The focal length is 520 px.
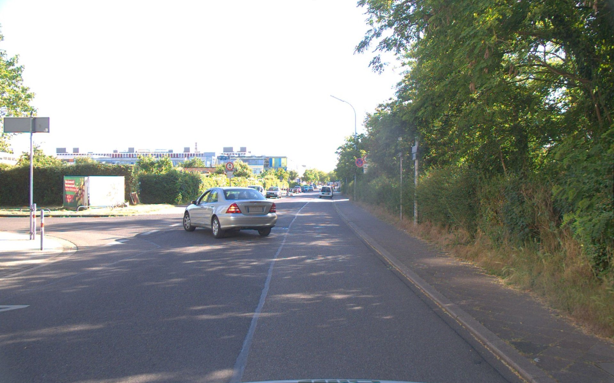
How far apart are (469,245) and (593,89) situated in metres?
4.35

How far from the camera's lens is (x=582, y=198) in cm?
650

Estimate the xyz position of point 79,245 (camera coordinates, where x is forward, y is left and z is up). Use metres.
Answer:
(13.23, 5.96, -1.39)

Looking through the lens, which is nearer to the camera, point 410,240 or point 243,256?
point 243,256

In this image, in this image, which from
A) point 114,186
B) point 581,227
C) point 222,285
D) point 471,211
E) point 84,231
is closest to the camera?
point 581,227

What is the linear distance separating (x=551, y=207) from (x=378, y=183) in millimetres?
18308

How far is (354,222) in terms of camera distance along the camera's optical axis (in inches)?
772

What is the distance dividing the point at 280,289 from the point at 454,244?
213 inches

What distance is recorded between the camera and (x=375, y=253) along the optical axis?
1117 cm

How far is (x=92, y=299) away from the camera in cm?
685

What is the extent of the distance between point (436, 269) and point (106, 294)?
5348 mm

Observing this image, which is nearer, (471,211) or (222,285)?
(222,285)

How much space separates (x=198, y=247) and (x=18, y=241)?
551 centimetres

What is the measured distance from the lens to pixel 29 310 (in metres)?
6.32

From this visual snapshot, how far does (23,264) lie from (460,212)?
361 inches

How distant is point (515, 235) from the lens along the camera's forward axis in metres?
9.24

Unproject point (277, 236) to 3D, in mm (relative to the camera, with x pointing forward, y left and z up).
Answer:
(14462, 977, -1296)

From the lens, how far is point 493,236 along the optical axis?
10278 millimetres

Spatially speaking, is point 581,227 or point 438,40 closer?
point 581,227

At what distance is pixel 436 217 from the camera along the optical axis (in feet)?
47.7

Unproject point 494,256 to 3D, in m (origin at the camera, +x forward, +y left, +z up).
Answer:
(9.49, -3.35, -1.19)

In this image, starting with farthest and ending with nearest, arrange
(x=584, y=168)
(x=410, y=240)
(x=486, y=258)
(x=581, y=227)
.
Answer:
1. (x=410, y=240)
2. (x=486, y=258)
3. (x=584, y=168)
4. (x=581, y=227)

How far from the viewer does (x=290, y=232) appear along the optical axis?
15493 millimetres
